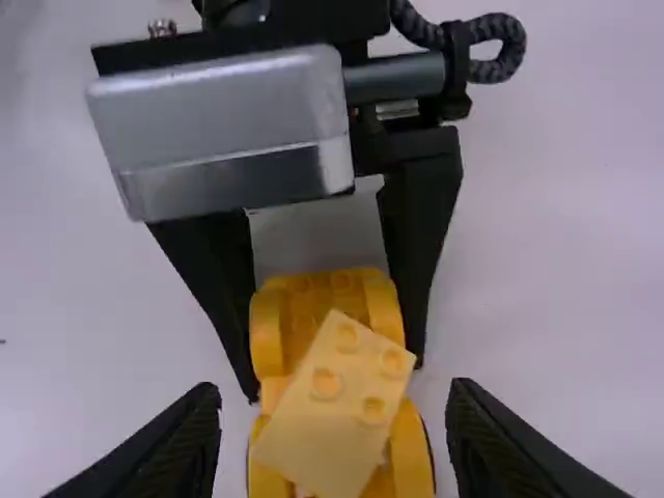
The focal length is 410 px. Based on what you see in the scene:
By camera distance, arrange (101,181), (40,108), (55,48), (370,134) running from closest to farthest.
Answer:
(370,134), (101,181), (40,108), (55,48)

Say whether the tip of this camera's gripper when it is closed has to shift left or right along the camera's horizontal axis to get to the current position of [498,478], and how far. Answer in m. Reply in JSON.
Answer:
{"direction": "right", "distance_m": 0.027}

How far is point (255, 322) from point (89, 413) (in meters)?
0.09

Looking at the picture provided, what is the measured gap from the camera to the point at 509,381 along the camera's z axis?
162mm

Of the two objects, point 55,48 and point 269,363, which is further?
point 55,48

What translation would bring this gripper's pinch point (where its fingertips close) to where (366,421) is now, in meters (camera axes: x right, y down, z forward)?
(0.009, 0.014, 0.022)

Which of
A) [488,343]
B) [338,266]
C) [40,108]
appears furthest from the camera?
[40,108]

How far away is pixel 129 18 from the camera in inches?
12.84

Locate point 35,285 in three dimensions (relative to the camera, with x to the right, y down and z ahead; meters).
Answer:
(-0.149, 0.016, 0.202)

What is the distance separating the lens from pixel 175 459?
2.75 inches

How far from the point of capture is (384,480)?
12.1 centimetres

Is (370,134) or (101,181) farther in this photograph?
(101,181)

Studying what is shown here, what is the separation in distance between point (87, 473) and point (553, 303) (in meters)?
0.18

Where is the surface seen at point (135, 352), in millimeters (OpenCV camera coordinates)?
(-88, 44, 180)

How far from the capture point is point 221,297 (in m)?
0.14

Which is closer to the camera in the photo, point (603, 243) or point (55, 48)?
point (603, 243)

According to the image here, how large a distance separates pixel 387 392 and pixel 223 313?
2.36 inches

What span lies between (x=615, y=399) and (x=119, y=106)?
7.44 inches

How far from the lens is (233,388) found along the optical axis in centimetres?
16.9

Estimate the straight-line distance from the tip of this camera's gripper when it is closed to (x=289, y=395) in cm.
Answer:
3.1

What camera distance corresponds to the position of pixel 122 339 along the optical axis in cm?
18.4

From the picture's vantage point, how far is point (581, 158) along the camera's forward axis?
21.8 cm

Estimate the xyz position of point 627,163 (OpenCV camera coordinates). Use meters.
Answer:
(0.156, -0.048, 0.214)

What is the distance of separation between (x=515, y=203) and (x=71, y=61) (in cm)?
32.5

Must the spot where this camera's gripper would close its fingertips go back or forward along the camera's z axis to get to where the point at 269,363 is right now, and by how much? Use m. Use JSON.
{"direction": "forward", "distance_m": 0.050}

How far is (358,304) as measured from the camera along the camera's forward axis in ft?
0.51

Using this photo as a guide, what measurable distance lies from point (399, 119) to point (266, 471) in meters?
0.12
